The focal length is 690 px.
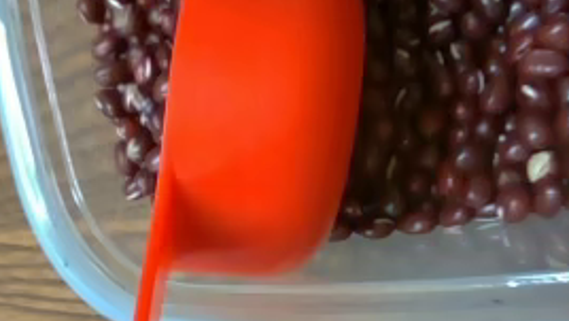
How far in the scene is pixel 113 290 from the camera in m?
0.137

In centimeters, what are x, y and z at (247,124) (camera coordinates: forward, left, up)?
(11.0, 0.6, 0.6)

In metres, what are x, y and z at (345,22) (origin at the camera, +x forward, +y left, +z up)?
(0.118, -0.009, 0.022)

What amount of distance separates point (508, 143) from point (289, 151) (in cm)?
4.7

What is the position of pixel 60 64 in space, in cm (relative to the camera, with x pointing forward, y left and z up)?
(15.3, 5.1, 2.2)

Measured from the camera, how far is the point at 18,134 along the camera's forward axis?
0.144 m

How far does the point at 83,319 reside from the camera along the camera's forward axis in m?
0.249

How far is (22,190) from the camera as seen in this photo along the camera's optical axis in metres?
0.145

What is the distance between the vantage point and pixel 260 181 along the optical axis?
111 millimetres

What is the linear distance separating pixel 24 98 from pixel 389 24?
0.079 meters

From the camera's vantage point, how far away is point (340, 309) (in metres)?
0.114

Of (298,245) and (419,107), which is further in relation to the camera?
(419,107)

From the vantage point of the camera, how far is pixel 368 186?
149 mm

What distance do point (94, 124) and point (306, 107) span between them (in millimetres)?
65

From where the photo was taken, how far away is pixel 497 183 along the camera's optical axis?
13.8cm

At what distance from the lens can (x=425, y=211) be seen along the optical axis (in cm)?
14.5

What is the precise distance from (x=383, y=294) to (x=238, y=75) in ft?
0.136

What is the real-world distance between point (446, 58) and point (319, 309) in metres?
0.063
